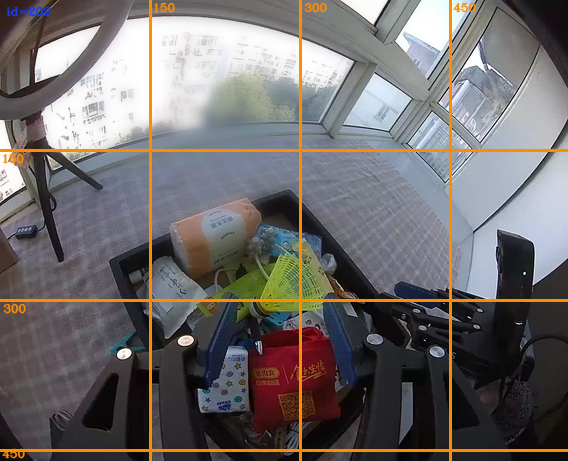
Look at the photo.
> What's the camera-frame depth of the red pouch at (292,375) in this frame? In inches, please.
7.7
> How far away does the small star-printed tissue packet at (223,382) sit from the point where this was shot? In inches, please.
7.1
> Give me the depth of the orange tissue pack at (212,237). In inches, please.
9.6
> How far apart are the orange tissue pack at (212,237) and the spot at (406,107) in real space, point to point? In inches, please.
52.4
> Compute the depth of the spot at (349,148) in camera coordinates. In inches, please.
29.0
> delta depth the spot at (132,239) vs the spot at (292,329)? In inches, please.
1.8
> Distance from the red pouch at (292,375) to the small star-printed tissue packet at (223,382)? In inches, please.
2.8
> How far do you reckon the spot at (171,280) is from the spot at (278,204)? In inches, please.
9.1
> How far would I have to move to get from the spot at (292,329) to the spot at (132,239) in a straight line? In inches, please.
10.7
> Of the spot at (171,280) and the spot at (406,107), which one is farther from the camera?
spot at (406,107)
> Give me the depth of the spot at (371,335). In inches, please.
3.0
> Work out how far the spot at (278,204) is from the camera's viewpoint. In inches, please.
15.5
